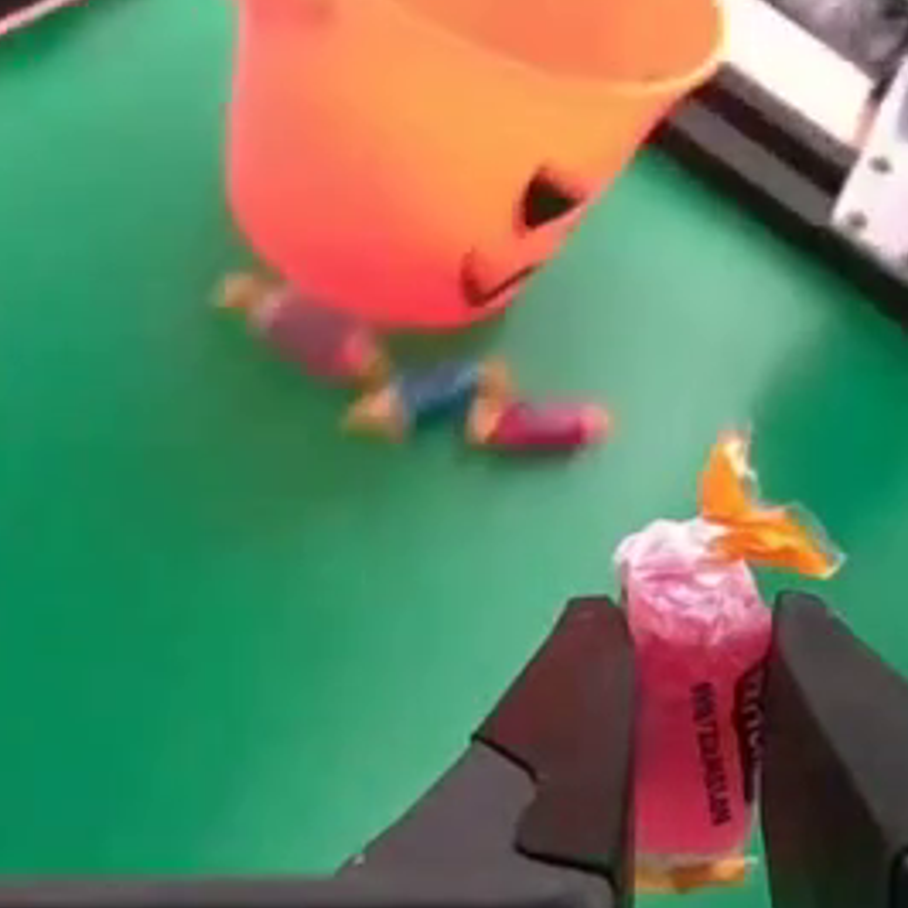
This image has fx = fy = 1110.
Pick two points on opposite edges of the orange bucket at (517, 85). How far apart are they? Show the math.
Actual size ≈ 13.3 cm
Edges: (233, 85), (698, 85)
Apparent size = 698 − 233 = 465 px
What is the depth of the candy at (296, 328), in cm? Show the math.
Actual size ≈ 5.7 cm
Edges: (216, 291), (386, 371)
Apparent size = √((386 − 216)² + (371 − 291)²) = 188 px
Distance = focal length × actual size / apparent size = 1110 × 5.7 / 188 = 33.7 cm
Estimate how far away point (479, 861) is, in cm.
5.9
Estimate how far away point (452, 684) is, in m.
0.303
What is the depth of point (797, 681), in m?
0.086
